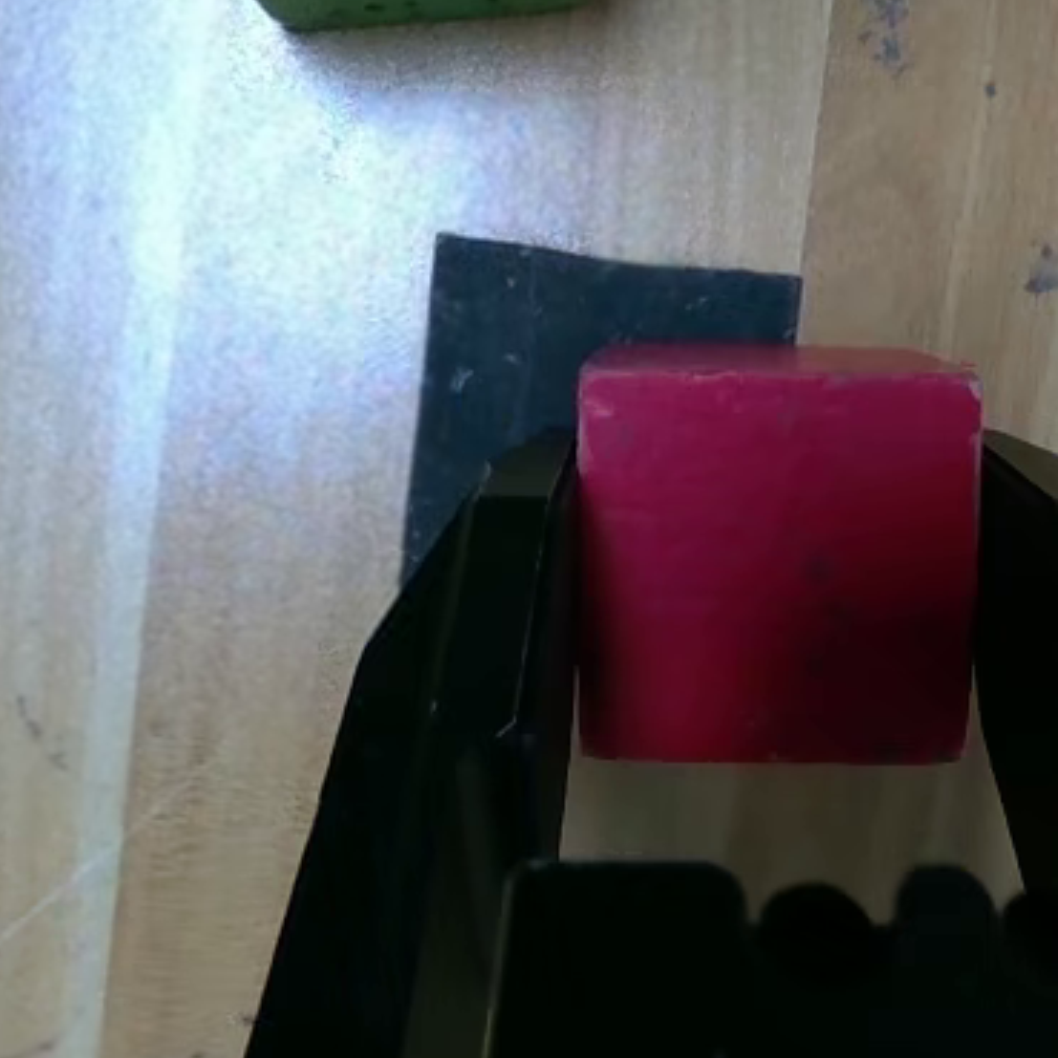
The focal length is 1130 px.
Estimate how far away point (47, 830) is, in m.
0.147
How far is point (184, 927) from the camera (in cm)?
14.9
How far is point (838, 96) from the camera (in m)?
0.154
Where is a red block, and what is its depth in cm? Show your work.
Pixel: (778, 491)
Edges: (583, 554), (976, 554)
Size in pixels = 976 − 583 = 393 px
True size ≈ 3.9 cm
Depth = focal length × true size / size in pixels = 1130 × 3.9 / 393 = 11.2 cm
